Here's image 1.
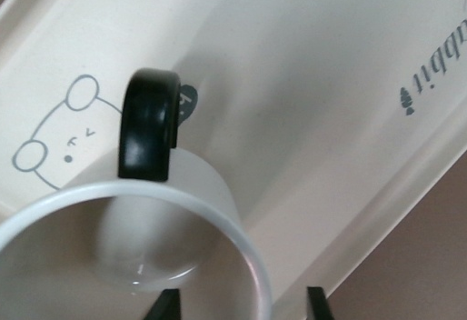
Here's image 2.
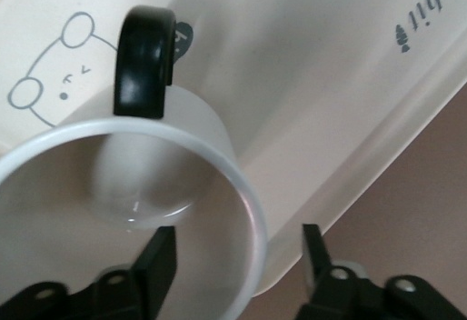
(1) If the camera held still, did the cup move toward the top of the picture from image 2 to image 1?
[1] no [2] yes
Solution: [1]
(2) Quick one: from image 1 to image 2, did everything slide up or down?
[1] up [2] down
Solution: [1]
